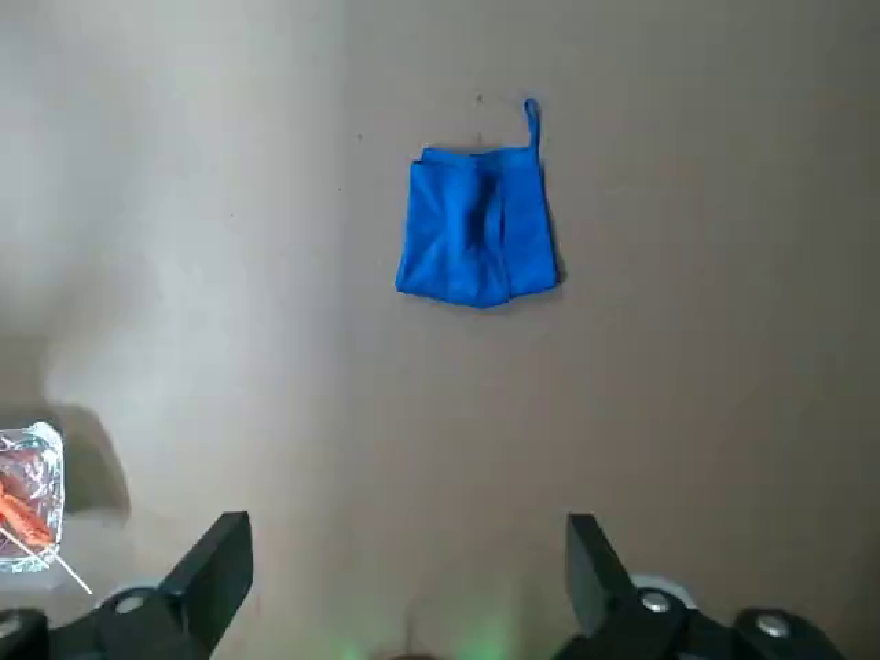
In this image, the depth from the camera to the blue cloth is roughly 52.9 centimeters.
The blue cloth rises 2.8 centimeters from the work surface.
